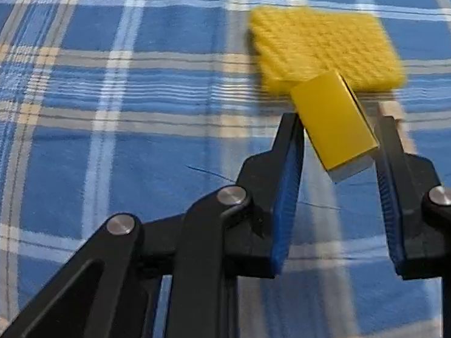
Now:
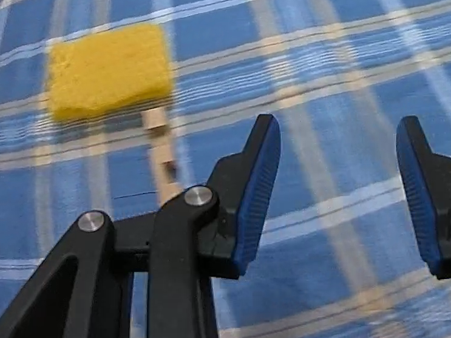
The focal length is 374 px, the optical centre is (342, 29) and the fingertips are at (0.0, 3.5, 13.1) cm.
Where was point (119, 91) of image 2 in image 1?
[354, 76]
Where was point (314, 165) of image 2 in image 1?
out of view
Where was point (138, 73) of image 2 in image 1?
[367, 62]
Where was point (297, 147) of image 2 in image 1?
out of view
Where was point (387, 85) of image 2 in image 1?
out of view
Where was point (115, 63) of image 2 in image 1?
[338, 45]
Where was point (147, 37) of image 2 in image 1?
[372, 29]
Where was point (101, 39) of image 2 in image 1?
[313, 15]
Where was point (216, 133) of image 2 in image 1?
[438, 134]
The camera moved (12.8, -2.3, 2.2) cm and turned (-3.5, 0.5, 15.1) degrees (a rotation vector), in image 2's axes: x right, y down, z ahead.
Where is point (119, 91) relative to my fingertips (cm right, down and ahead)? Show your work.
Same point in image 1: (354, 76)
Lens distortion: too large to triangulate
Depth ≈ 17.2 cm
Right of the camera ≈ -11.9 cm
Down from the camera ≈ 3.3 cm
Offset = (right, down, depth) − fingertips = (-11.9, 3.3, 17.2) − (0.0, 3.5, 13.1) = (-11.9, -0.2, 4.1) cm
Between the fingers? no
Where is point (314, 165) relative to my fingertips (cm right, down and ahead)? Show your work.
Same point in image 1: out of view, so can't triangulate
Depth ≈ 17.3 cm
Right of the camera ≈ -1.4 cm
Down from the camera ≈ 6.6 cm
Offset = (right, down, depth) − fingertips = (-1.4, 6.6, 17.3) − (0.0, 3.5, 13.1) = (-1.4, 3.1, 4.2) cm
Between the fingers? no
